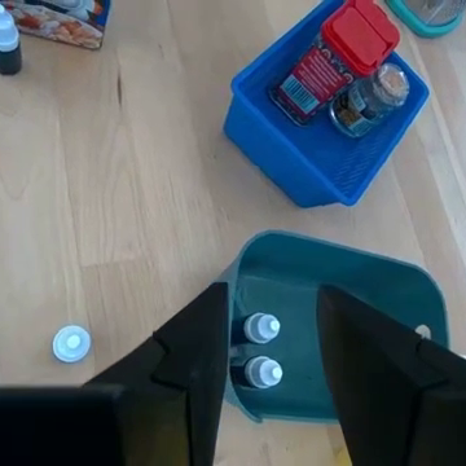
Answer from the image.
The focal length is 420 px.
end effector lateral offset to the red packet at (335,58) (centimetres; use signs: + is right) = 5.6
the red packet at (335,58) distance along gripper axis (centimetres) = 21.5
